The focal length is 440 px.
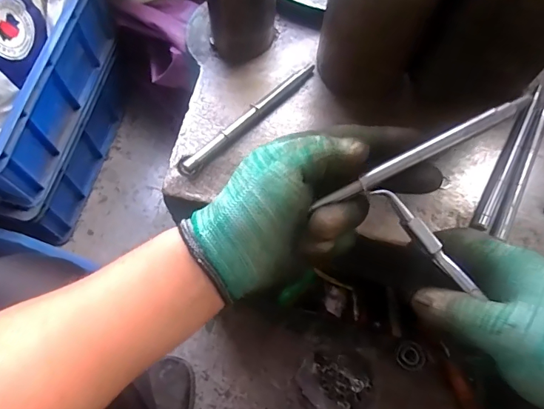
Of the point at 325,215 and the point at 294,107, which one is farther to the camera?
the point at 294,107

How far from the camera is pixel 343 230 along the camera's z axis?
0.29 metres

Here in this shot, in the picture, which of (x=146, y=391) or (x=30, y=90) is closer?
(x=146, y=391)

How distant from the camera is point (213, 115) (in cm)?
42.6

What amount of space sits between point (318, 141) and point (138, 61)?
75.4cm

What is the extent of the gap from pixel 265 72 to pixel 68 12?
0.41 m

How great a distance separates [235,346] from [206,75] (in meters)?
0.50

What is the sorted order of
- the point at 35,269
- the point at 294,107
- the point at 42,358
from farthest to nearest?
the point at 294,107, the point at 35,269, the point at 42,358

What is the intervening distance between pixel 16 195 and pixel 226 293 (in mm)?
544

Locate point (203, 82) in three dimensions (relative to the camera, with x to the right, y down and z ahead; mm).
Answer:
(-69, -120, 438)

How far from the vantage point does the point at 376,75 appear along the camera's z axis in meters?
0.41

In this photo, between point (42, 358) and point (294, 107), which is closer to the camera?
point (42, 358)

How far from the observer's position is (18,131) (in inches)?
24.04

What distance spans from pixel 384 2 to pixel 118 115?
27.91 inches

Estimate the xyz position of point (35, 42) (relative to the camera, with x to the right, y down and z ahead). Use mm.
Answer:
(-375, -256, 689)

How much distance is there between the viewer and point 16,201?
2.271 ft

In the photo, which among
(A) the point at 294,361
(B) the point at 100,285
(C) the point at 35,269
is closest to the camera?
(B) the point at 100,285

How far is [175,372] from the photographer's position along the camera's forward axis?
2.321 feet

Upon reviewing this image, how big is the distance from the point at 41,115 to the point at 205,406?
1.763 feet

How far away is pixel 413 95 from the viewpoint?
0.45 metres

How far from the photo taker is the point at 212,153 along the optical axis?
0.40 metres

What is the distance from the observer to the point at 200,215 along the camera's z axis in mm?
281

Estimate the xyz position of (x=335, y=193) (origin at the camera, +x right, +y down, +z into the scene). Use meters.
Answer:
(0.042, -0.007, 0.296)
